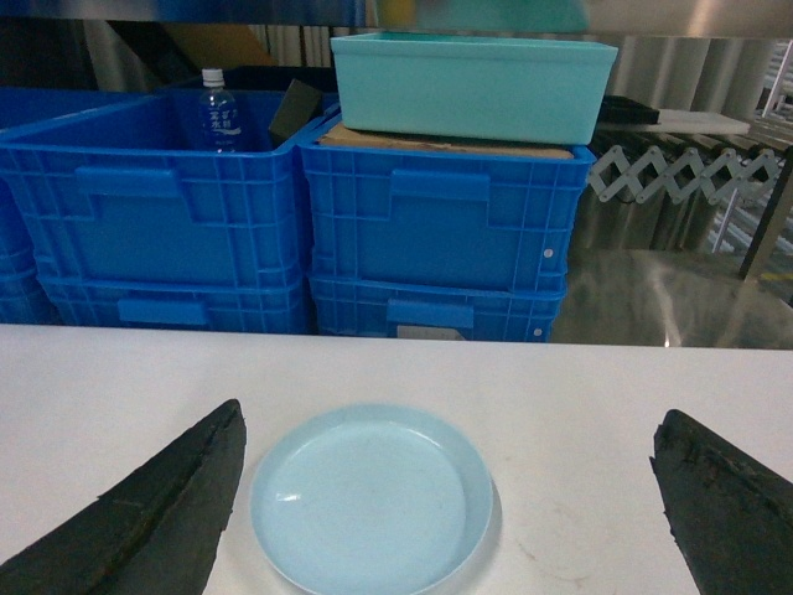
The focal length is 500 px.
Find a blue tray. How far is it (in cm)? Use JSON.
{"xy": [373, 500], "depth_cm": 38.6}
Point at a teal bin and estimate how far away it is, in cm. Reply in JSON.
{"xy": [471, 84], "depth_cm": 54.7}
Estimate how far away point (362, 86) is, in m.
0.570
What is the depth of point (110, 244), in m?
0.555
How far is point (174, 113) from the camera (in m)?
0.850
